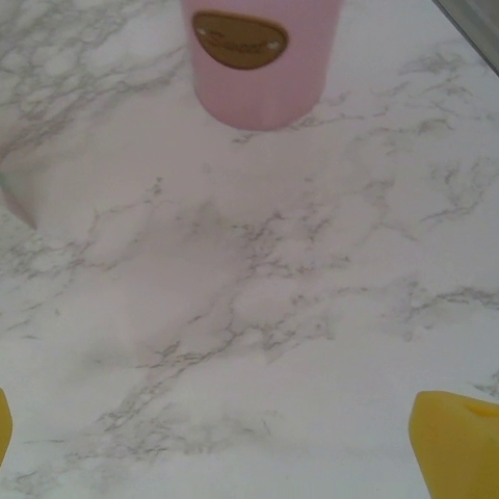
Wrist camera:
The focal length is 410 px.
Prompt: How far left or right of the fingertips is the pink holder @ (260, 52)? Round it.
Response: 3 cm to the right

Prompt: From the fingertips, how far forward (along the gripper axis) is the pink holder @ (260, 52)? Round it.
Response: 19 cm

